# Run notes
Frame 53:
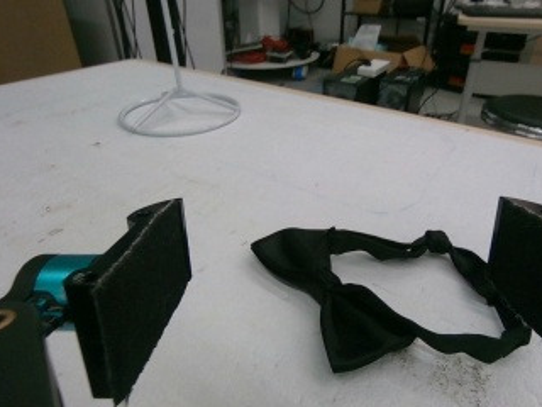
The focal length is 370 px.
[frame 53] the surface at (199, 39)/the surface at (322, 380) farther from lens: The surface at (199, 39).
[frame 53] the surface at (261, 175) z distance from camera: 31.2 cm.
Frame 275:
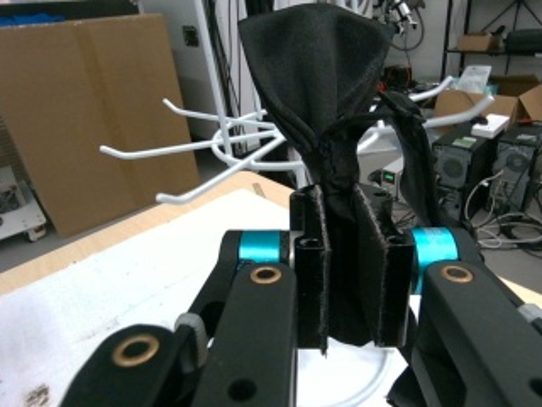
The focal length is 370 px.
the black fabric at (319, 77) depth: 10.0 cm.
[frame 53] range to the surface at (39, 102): 49.5 cm.
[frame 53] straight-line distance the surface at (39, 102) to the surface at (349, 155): 41.1 cm.
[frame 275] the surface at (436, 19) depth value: 280.3 cm.
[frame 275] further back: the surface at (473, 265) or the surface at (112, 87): The surface at (112, 87).
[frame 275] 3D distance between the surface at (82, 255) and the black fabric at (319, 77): 51.7 cm.
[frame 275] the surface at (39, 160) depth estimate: 171.6 cm.
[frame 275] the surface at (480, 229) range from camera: 148.3 cm.
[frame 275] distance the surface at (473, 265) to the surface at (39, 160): 197.2 cm.
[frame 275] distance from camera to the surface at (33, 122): 164.4 cm.
